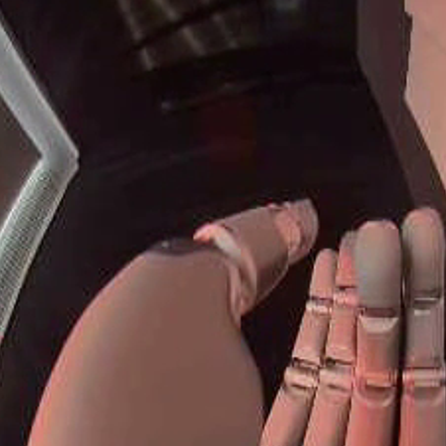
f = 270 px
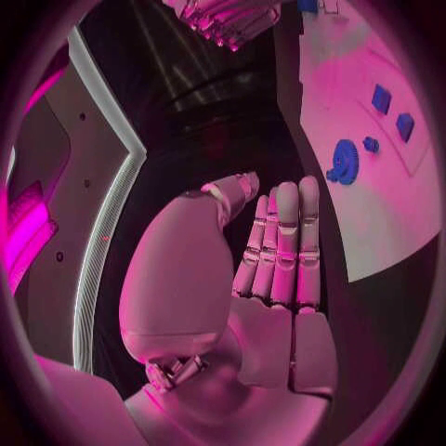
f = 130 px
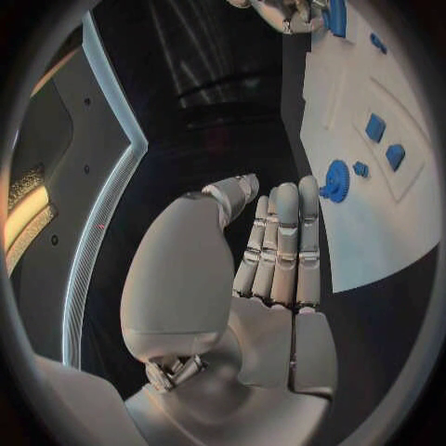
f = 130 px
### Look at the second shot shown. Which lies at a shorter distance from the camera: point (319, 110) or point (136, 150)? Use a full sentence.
Point (319, 110) and point (136, 150) differ in depth, and the closer of them is point (319, 110).

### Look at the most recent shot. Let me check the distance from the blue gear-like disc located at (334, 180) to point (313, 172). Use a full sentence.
Going straight from the blue gear-like disc located at (334, 180) to point (313, 172) covers 5.0 inches.

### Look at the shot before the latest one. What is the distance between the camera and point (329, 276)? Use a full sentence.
In camera coordinates, point (329, 276) has a depth of 8.3 inches.

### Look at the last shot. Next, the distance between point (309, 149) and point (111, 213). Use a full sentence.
From point (309, 149) to point (111, 213) it is 60.6 inches.

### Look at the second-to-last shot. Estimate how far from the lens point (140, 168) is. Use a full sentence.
The distance from the camera to point (140, 168) is 50.3 inches.

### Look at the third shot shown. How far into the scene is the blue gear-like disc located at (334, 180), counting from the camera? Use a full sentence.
The blue gear-like disc located at (334, 180) is at a depth of 5.7 inches.

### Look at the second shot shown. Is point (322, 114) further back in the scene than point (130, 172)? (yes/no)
no

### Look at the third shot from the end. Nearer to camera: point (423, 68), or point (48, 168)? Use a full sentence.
From the camera's viewpoint, the closer of point (423, 68) and point (48, 168) is point (423, 68).

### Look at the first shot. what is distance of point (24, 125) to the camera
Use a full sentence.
As far as I can tell, point (24, 125) is 51.6 inches from the camera.

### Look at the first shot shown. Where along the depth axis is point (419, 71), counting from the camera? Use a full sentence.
Measured from the camera, point (419, 71) is 10.2 inches away.

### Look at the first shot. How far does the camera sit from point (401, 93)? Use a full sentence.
From the lens, point (401, 93) is about 13.1 inches away.

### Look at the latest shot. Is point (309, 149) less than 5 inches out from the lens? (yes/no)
no

